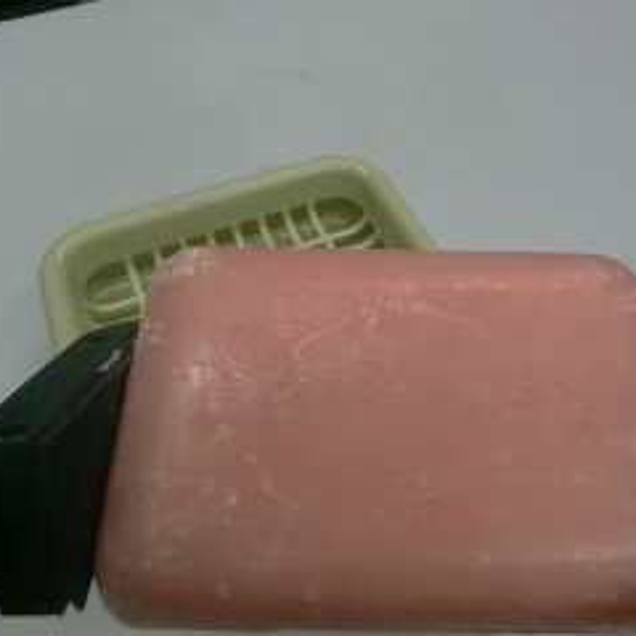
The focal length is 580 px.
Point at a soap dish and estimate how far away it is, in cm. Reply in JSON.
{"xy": [324, 205], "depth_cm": 21.7}
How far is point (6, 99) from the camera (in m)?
0.276
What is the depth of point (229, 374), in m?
0.072
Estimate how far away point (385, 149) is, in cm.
26.5
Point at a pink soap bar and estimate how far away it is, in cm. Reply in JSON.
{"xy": [406, 457], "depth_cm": 6.6}
